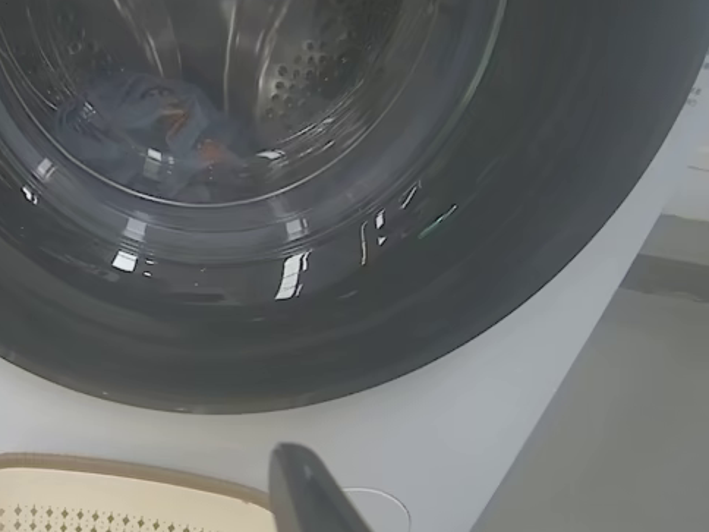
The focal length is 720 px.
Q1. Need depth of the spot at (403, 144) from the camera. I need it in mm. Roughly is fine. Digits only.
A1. 451

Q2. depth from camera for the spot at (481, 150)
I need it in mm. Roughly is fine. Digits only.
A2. 424

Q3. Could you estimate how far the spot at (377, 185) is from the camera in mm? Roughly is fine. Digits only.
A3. 461

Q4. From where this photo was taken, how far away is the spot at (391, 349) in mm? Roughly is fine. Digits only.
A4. 448

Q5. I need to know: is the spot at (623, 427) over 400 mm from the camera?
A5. Yes

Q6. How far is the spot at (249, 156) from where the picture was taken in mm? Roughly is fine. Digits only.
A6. 447

